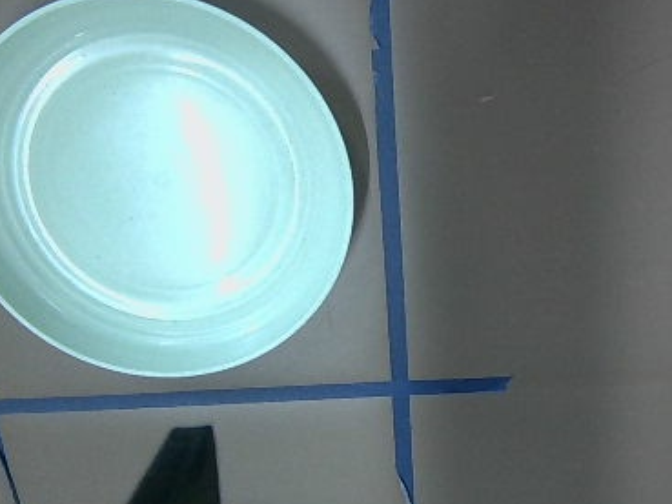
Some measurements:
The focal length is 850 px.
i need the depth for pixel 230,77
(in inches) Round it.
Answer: Approximately 16 inches.
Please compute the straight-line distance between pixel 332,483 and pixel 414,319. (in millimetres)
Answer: roughly 118 millimetres
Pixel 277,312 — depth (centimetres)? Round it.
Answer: Roughly 45 centimetres from the viewpoint.
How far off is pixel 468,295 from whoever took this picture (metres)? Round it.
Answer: Its depth is about 0.46 metres.
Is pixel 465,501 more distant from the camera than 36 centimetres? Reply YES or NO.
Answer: YES
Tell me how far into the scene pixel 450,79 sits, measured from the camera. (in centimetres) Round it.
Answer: About 41 centimetres from the camera.
